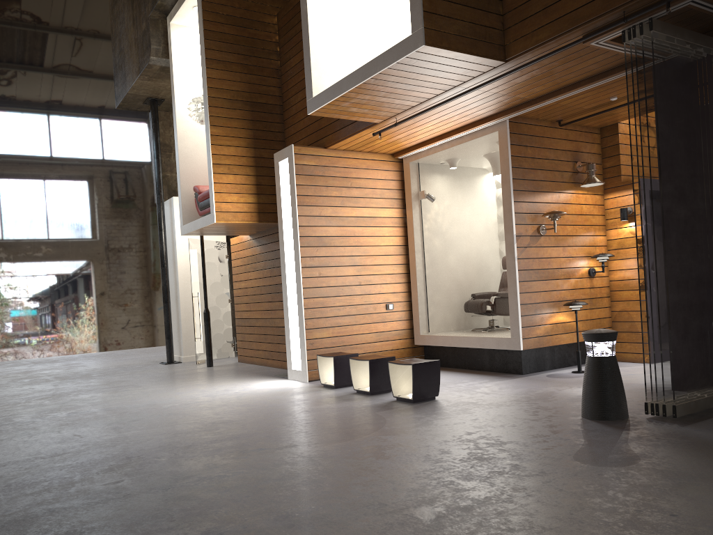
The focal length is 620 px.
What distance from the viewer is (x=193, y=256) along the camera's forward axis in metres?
11.3

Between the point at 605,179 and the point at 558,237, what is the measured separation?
3.99 feet

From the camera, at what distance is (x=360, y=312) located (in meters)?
8.44

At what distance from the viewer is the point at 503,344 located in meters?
7.40

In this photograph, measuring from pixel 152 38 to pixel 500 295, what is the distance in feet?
22.4

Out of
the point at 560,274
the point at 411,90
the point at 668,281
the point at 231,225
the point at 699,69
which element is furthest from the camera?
the point at 231,225

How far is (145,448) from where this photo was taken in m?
4.77

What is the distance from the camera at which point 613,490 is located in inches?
124

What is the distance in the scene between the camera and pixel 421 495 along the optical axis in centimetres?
327

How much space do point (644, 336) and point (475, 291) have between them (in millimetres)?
4625

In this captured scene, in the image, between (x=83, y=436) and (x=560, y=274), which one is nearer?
(x=83, y=436)

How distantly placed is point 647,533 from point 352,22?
5.99m

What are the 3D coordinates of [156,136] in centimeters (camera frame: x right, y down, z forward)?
(-385, -312, 1187)

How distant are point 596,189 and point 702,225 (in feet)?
10.8

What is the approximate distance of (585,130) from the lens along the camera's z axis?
794 cm

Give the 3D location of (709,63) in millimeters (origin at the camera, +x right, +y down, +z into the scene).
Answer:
(2853, -1893, 4979)

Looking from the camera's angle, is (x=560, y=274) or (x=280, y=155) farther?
(x=280, y=155)

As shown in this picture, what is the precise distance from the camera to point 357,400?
6.39 meters

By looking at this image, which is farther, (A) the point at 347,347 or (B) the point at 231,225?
(B) the point at 231,225

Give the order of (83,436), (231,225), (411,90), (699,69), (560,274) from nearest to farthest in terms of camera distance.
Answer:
(699,69) → (83,436) → (411,90) → (560,274) → (231,225)

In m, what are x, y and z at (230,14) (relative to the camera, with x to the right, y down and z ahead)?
(-1.81, -4.06, 8.81)

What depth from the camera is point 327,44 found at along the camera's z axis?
666cm

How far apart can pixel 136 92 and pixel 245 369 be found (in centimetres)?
562
